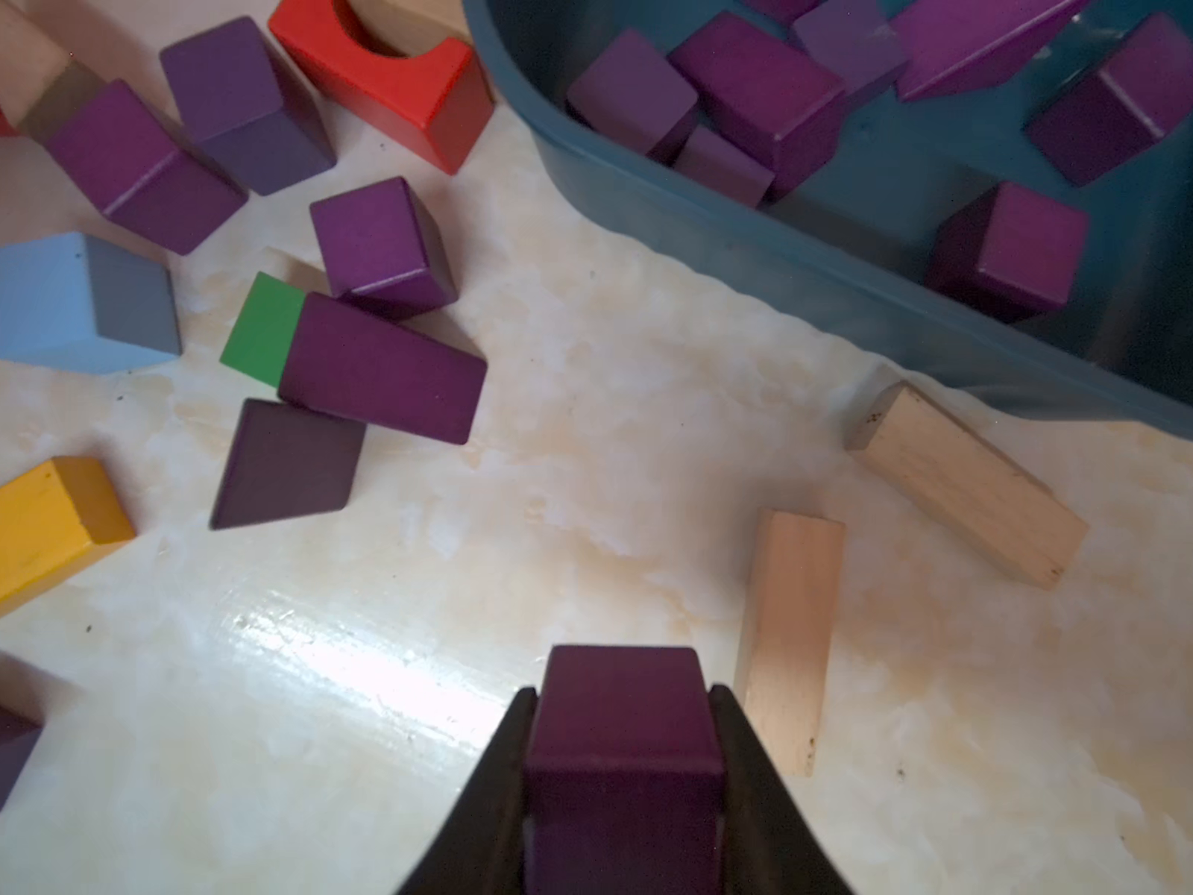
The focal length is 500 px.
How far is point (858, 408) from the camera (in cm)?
18.0
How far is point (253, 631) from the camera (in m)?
0.168
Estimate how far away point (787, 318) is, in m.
0.181
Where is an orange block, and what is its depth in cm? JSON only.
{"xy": [422, 98], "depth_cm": 15.3}
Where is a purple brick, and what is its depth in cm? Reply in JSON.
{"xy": [625, 756], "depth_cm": 6.8}
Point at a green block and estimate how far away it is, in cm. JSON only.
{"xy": [258, 346], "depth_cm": 15.9}
